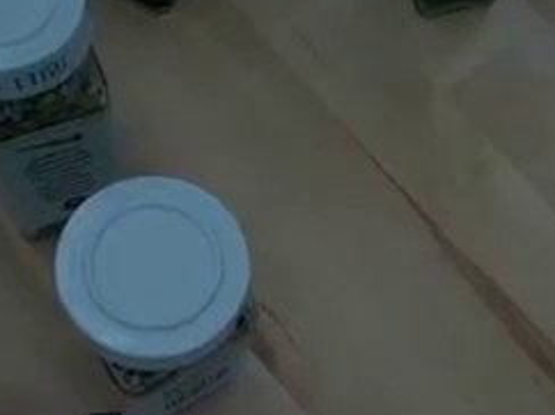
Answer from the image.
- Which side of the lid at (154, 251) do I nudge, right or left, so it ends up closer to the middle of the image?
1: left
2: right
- 1
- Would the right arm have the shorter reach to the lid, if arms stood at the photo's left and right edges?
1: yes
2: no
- 2
